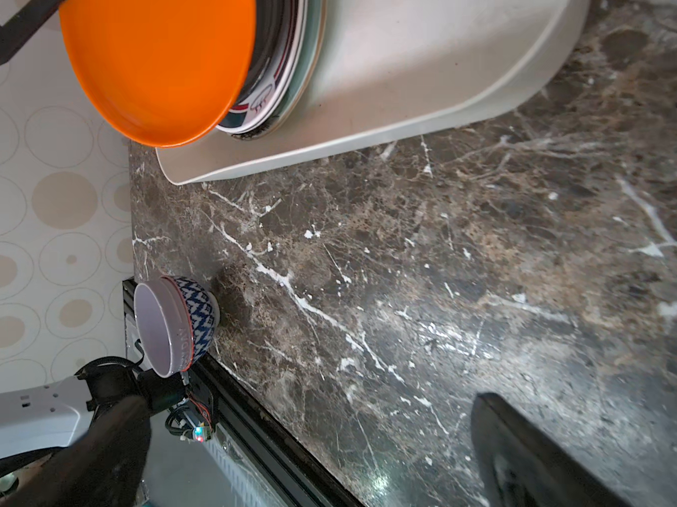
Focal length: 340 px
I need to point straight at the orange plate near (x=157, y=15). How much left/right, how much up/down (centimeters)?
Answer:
left by 9.6 / up by 10.3
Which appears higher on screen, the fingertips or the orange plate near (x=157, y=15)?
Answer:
the orange plate near (x=157, y=15)
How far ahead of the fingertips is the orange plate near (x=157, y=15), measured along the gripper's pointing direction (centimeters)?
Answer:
18.8
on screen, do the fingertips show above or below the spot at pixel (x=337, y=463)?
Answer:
above
